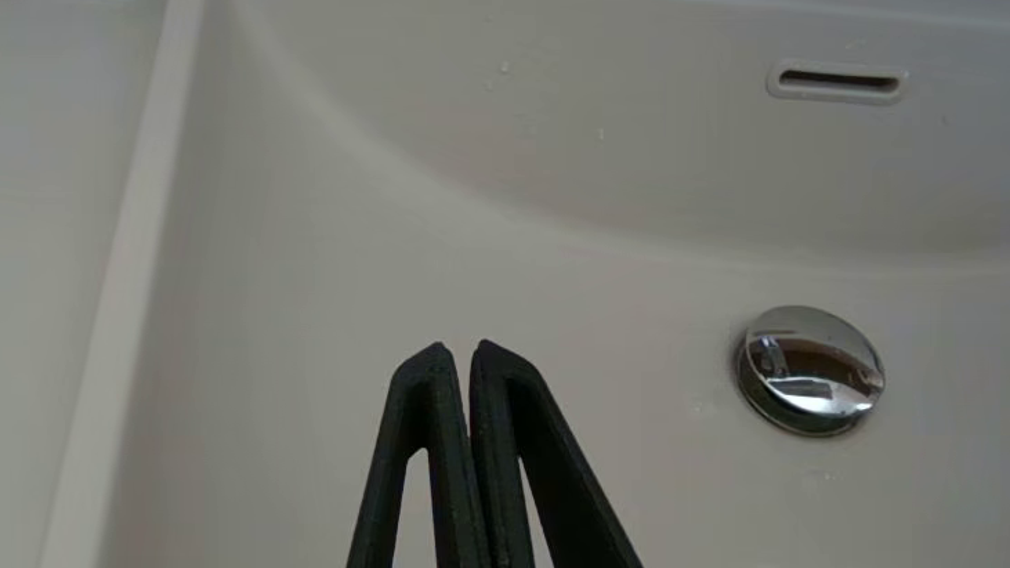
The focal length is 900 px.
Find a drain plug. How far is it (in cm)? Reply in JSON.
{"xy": [807, 366], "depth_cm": 43.1}
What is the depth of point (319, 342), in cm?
39.2
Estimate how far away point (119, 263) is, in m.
0.27
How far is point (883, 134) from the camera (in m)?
0.44
